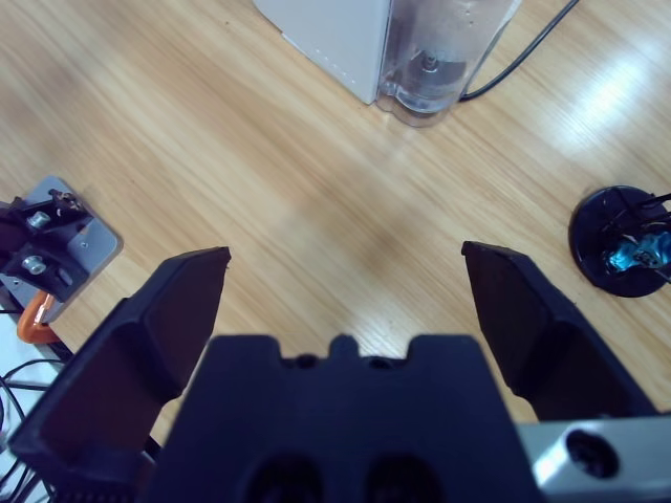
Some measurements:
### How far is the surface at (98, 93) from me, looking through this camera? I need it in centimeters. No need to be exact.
about 33cm

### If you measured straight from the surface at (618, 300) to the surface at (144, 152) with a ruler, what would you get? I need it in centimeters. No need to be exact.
about 50cm

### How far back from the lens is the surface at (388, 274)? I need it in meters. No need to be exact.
about 0.30m

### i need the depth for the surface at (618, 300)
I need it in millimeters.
about 300mm

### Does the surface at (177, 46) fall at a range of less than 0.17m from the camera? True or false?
false

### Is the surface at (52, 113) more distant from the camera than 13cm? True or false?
true

